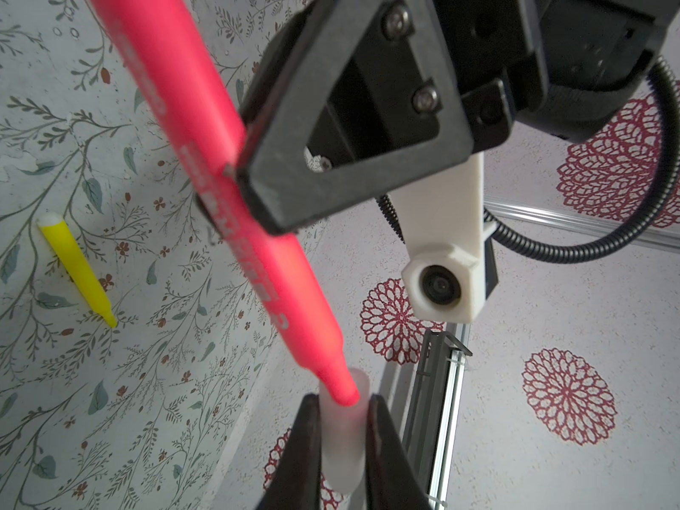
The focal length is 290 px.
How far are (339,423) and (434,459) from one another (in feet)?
1.946

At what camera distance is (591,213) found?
754 millimetres

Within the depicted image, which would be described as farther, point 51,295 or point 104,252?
point 104,252

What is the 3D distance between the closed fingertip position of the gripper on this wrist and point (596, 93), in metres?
0.176

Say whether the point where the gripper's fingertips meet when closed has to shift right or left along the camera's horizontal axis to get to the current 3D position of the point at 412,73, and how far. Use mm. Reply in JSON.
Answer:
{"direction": "right", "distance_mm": 21}

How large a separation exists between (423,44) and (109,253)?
33.1 cm

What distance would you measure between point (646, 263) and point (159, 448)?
43.21 inches

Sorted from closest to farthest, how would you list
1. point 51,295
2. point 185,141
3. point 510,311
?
point 185,141 < point 51,295 < point 510,311

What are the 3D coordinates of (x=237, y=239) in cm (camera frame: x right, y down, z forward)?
(-2.2, -0.3, 6.2)

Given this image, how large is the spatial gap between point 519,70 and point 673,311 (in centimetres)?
92.0

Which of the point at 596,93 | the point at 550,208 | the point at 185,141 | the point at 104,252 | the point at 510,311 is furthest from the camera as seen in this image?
the point at 550,208

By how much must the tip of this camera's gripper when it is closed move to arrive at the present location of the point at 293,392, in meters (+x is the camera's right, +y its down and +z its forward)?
(-0.107, 0.248, 0.572)

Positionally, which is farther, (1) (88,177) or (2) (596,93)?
(1) (88,177)

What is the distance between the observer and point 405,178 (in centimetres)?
8.0

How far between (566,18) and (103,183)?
1.164ft

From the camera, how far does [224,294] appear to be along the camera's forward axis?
18.55 inches

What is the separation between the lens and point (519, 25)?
82mm

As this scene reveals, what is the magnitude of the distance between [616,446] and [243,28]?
0.926 metres

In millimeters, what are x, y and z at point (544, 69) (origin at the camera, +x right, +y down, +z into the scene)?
(68, -58, 92)

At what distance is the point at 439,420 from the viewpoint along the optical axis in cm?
57.7

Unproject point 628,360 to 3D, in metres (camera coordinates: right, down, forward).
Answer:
(0.625, 0.213, 0.611)

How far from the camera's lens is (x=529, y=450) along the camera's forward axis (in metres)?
0.559

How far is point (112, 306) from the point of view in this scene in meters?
0.303

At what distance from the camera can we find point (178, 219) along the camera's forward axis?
0.353 m

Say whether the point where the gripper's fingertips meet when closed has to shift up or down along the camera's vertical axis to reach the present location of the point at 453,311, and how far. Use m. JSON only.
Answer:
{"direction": "up", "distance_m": 0.023}

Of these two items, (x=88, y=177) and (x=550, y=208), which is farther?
(x=550, y=208)

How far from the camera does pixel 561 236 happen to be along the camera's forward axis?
778 mm
